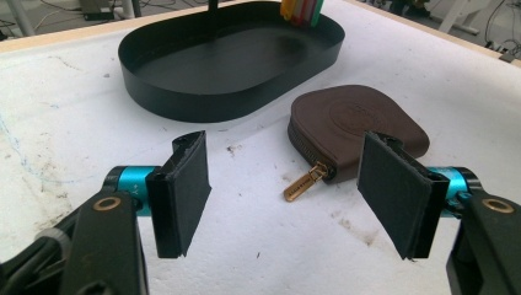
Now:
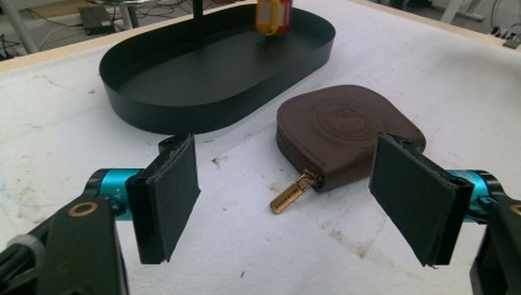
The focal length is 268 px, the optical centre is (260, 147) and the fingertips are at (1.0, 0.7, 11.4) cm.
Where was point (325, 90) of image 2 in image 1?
[335, 88]
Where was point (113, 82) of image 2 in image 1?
[130, 67]
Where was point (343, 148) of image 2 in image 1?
[354, 143]
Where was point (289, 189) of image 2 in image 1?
[302, 179]
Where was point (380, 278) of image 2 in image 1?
[385, 264]
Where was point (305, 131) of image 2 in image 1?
[318, 125]
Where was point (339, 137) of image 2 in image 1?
[351, 133]
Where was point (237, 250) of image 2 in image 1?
[253, 232]
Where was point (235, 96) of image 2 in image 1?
[251, 88]
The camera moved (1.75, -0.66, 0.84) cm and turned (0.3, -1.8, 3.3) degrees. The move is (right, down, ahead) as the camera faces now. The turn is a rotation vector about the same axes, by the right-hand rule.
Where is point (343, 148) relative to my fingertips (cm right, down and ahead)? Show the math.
Same point in image 1: (354, 143)
Lens distortion: small
Corrected for the turn = (354, 143) rotated by (-0.3, 1.8, -3.3) degrees = (363, 139)
Parallax in x = 363 − 343 = 20 px
Pixels from centre = 363 − 260 = 103 px
Depth = (focal length × move right − pixels from centre × move ahead) / parallax = (268 × 1.75 − 103 × 0.84) / 20 = (469 − 86.52) / 20 = 382.48 / 20 = 19.1 cm
Right of the camera = (x − centre x) × depth / focal length = (343 − 260) × 19.1 / 268 = 5.9 cm
Down from the camera = (y − centre y) × depth / focal length = (148 − 147) × 19.1 / 268 = 0.1 cm
From the fingertips = (right, down, depth) − fingertips = (5.9, 0.1, 19.1) − (1.0, 0.7, 11.4) = (4.9, -0.6, 7.7) cm
Between the fingers? no
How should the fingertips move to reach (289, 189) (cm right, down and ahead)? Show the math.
Same point in image 1: (302, 179)
Lens distortion: small
Corrected for the turn = (302, 179) rotated by (-0.3, 1.8, -3.3) degrees = (313, 178)
Parallax in x = 313 − 289 = 24 px
Pixels from centre = 313 − 260 = 53 px
Depth = (focal length × move right − pixels from centre × move ahead) / parallax = (268 × 1.75 − 53 × 0.84) / 24 = (469 − 44.52) / 24 = 424.48 / 24 = 17.7 cm
Right of the camera = (x − centre x) × depth / focal length = (289 − 260) × 17.7 / 268 = 1.9 cm
Down from the camera = (y − centre y) × depth / focal length = (189 − 147) × 17.7 / 268 = 2.8 cm
From the fingertips = (right, down, depth) − fingertips = (1.9, 2.8, 17.7) − (1.0, 0.7, 11.4) = (0.9, 2.1, 6.3) cm
Between the fingers? no
